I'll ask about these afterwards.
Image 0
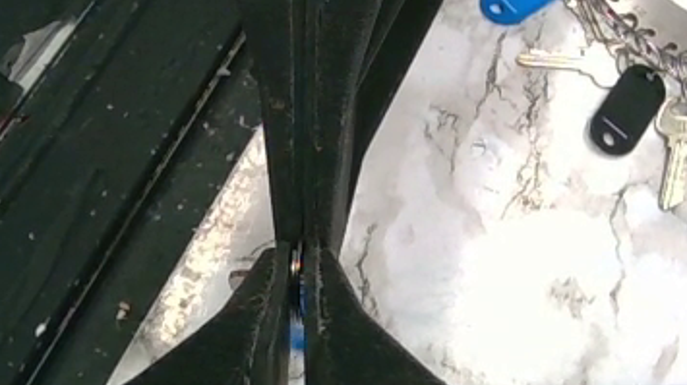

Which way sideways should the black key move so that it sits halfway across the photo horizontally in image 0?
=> left
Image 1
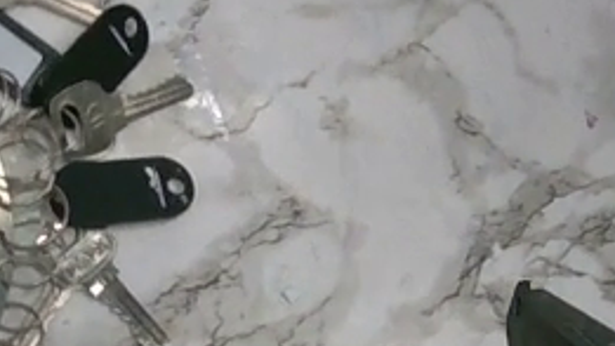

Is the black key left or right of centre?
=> left
